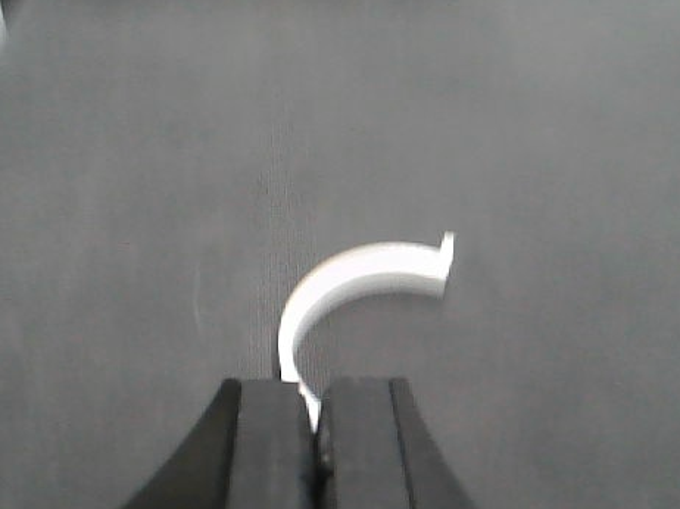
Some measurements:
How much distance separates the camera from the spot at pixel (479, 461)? 0.427 m.
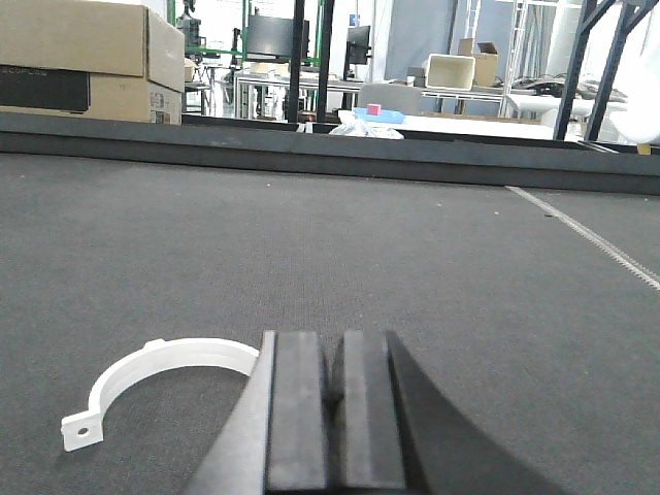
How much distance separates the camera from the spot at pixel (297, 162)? 1.097 m.
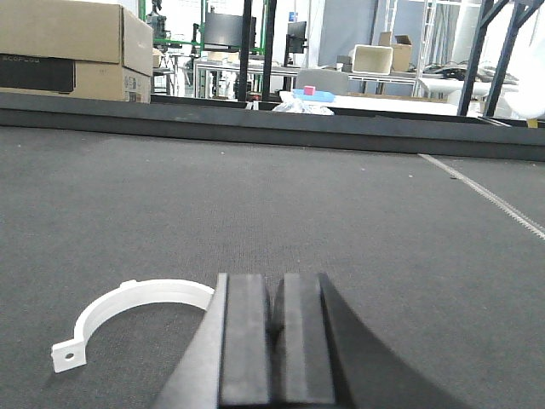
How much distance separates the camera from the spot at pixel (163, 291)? 0.407 m.
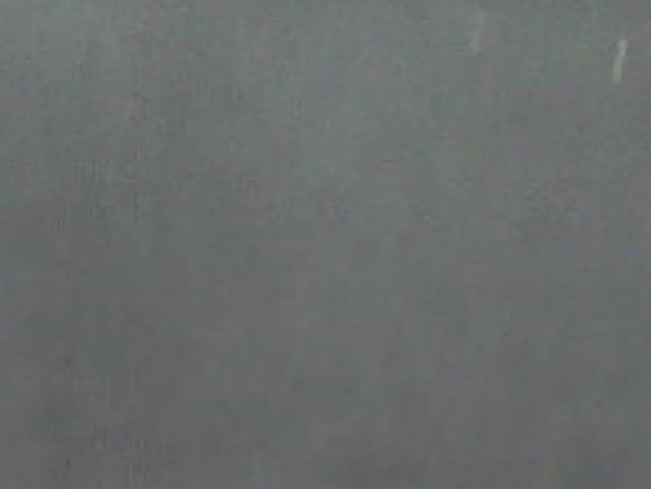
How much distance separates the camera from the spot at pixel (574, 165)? 0.763 m.
